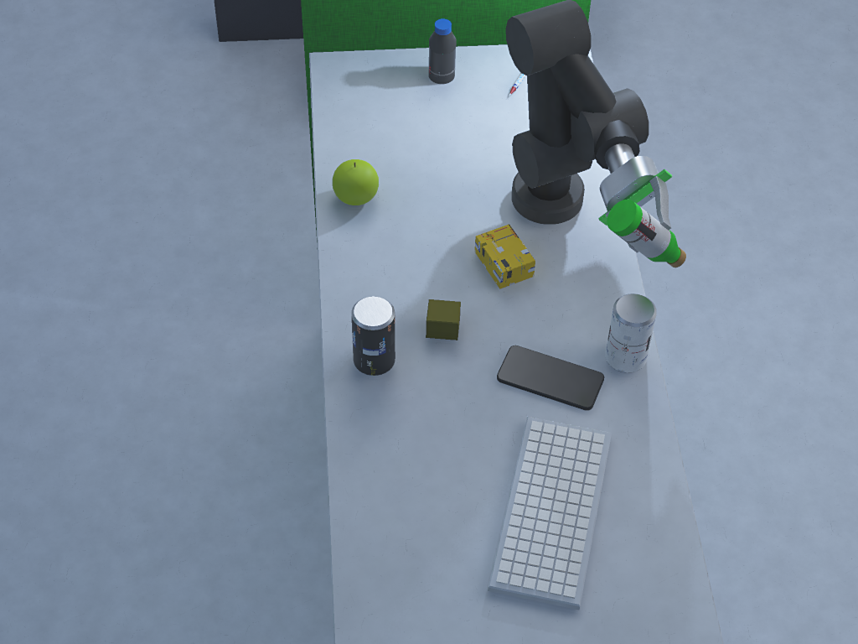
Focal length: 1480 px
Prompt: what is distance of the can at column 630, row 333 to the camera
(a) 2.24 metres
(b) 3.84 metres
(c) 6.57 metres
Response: (a) 2.24 metres

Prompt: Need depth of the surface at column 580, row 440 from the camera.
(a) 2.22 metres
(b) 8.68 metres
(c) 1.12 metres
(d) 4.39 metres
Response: (a) 2.22 metres

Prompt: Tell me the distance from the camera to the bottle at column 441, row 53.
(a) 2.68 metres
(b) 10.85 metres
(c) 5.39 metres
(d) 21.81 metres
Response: (a) 2.68 metres

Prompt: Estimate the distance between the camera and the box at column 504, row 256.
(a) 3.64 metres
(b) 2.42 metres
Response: (b) 2.42 metres

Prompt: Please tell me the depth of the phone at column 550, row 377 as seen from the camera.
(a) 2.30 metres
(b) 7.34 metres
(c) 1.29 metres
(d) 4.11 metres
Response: (a) 2.30 metres

